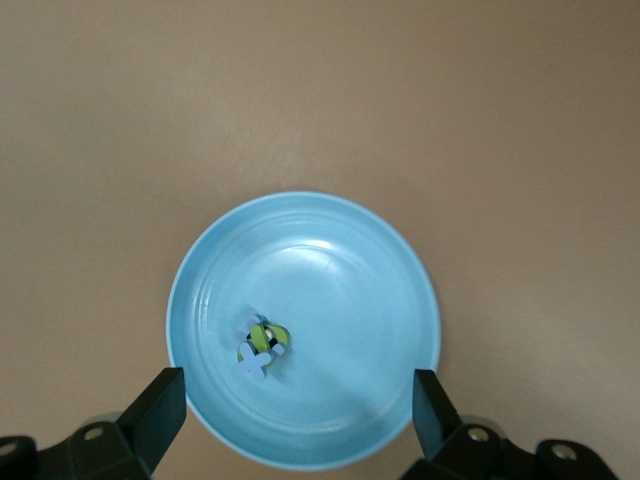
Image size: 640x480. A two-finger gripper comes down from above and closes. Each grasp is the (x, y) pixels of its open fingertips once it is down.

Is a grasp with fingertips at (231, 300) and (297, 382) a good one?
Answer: Yes

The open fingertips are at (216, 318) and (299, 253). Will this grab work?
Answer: No

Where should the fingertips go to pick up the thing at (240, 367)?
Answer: [[238, 309], [287, 375]]

